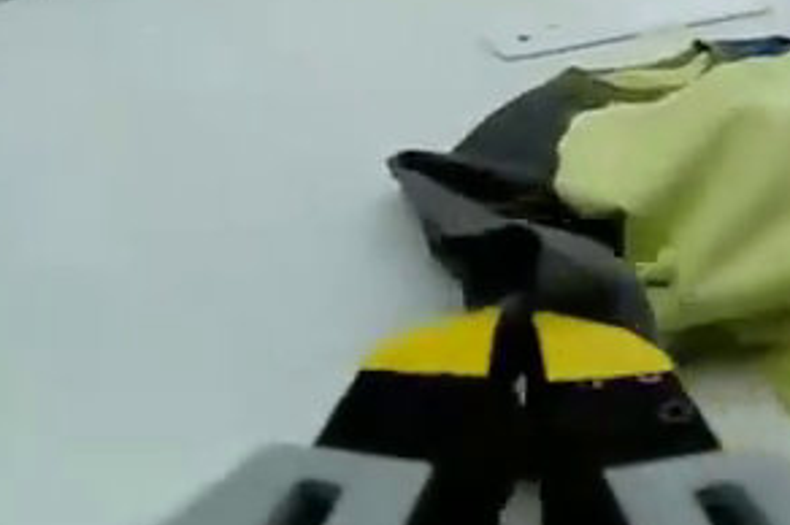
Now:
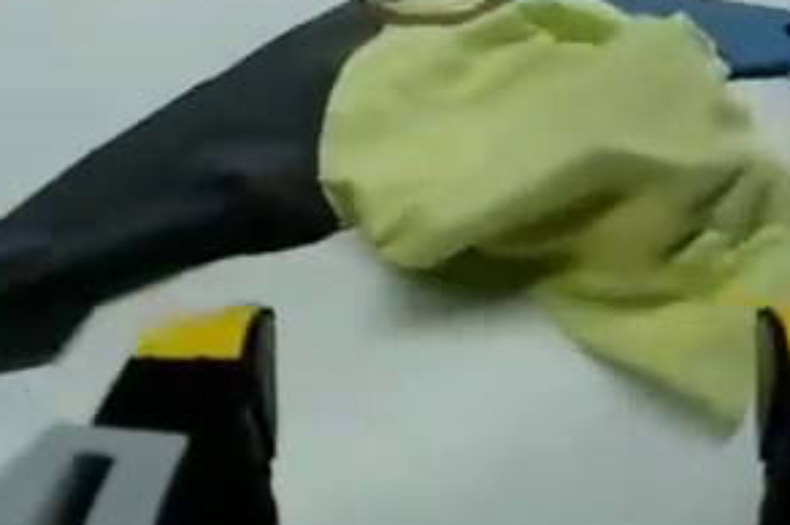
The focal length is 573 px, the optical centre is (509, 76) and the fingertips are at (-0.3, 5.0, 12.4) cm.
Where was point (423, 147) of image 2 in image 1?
[660, 224]
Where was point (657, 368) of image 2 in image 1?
out of view
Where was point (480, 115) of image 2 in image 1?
[716, 200]
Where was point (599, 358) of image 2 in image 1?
out of view
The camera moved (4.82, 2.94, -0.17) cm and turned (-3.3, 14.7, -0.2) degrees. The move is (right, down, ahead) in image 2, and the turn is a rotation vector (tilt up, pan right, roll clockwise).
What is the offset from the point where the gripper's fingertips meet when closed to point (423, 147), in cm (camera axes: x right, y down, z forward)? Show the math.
Same point in image 1: (660, 224)
Lens distortion: too large to triangulate
Depth by eye ≈ 28.3 cm
Right of the camera = (x − centre x) × depth ÷ focal length = (423 − 509) × 28.3 ÷ 573 = -4.2 cm
Down from the camera = (y − centre y) × depth ÷ focal length = (147 − 76) × 28.3 ÷ 573 = 3.5 cm
Offset = (right, down, depth) − fingertips = (-4.2, 3.5, 28.3) − (-0.3, 5.0, 12.4) = (-3.9, -1.5, 15.9) cm
Would closing now pinch that exact spot? no
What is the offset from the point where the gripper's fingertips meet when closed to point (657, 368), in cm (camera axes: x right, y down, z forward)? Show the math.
Same point in image 1: out of view, so can't triangulate
Depth by eye ≈ 18.8 cm
Right of the camera ≈ 5.5 cm
Down from the camera ≈ 10.8 cm
Offset = (right, down, depth) − fingertips = (5.5, 10.8, 18.8) − (-0.3, 5.0, 12.4) = (5.8, 5.8, 6.4) cm
Would closing now pinch that exact spot? no
